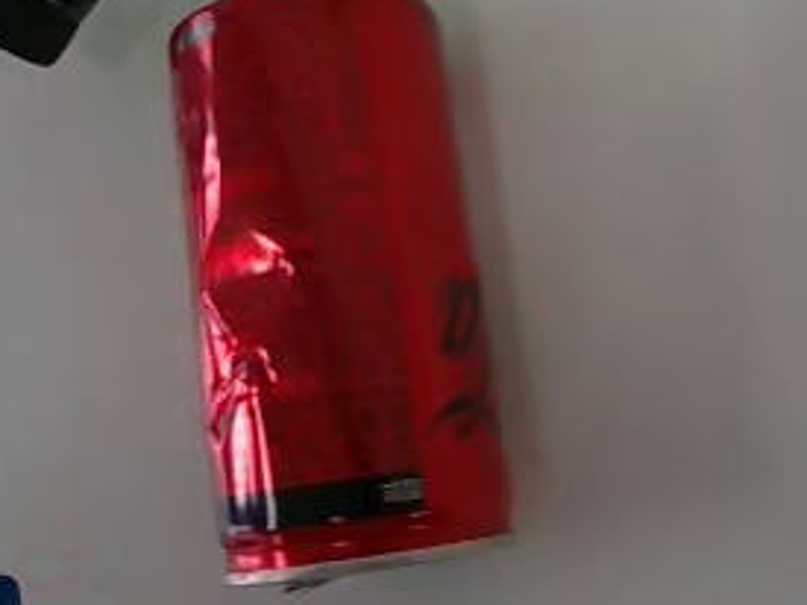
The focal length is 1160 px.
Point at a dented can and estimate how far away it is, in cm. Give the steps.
Position in the image: (338, 277)
Edge pixels: (195, 294), (471, 252)
Span in the image = sqrt((471 - 195)**2 + (294 - 252)**2) = 279 px
Real span ~ 4.9 cm
Distance = focal length * real span / span in the image = 1160 * 4.9 / 279 = 20.4 cm
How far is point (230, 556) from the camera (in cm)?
19.2
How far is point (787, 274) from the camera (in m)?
0.214
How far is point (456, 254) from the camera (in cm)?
20.3
